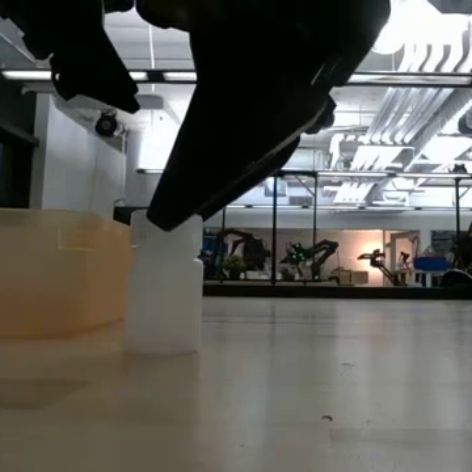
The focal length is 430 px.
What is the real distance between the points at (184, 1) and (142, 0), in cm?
2.3
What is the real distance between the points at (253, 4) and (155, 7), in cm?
6.4
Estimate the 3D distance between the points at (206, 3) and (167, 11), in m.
0.03
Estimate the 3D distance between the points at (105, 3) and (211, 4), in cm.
27.3
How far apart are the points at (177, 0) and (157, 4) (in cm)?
1.4
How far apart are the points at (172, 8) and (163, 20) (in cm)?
1.5
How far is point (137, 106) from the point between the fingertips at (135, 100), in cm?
2.0
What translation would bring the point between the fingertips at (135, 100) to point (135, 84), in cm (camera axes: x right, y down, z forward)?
0.8, -0.7, -2.2
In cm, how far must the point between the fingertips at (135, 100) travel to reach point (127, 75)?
2.8
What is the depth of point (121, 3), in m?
0.42
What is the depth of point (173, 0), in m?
0.21
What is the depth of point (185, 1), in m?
0.21
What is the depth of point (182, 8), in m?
0.21
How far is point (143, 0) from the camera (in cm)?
21.5
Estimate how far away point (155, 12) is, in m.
0.22
